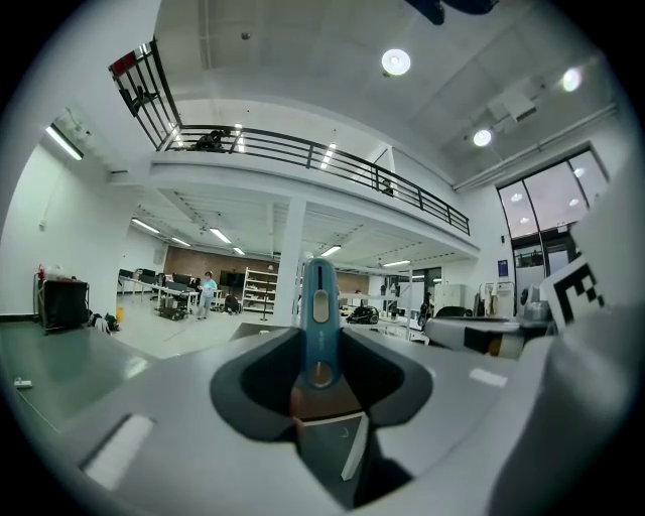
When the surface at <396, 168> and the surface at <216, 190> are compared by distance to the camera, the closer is the surface at <216, 190>.
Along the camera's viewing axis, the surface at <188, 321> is 3.2 meters out.
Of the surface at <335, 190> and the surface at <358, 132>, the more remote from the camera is the surface at <358, 132>.
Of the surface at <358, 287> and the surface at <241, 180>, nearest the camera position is the surface at <241, 180>.
